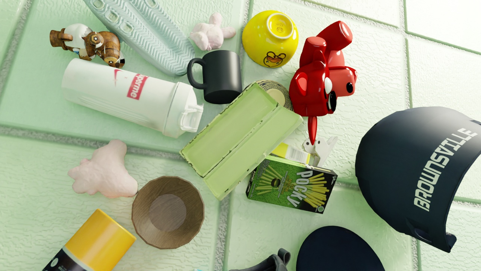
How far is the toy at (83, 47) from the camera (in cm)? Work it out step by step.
Opposite edges: (49, 34), (123, 55)
Physical size ≈ 12.9 cm
Size in the image = √((123 - 49)² + (55 - 34)²) = 77 px
Focal length ≈ 340 px
Depth = focal length × physical size / size in the image = 340 × 12.9 / 77 = 57.0 cm
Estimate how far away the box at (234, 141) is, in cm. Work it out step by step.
Opposite edges: (213, 194), (297, 113)
Physical size ≈ 19.8 cm
Size in the image = √((297 - 213)² + (194 - 113)²) = 117 px
Depth = focal length × physical size / size in the image = 340 × 19.8 / 117 = 57.5 cm
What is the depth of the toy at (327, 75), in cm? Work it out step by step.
Opposite edges: (349, 28), (309, 140)
Physical size ≈ 22.5 cm
Size in the image = √((349 - 309)² + (140 - 28)²) = 119 px
Depth = focal length × physical size / size in the image = 340 × 22.5 / 119 = 64.3 cm
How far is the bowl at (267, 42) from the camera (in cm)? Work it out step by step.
Opposite edges: (270, 10), (270, 67)
Physical size ≈ 11.7 cm
Size in the image = 67 - 10 = 57 px
Depth = focal length × physical size / size in the image = 340 × 11.7 / 57 = 69.8 cm
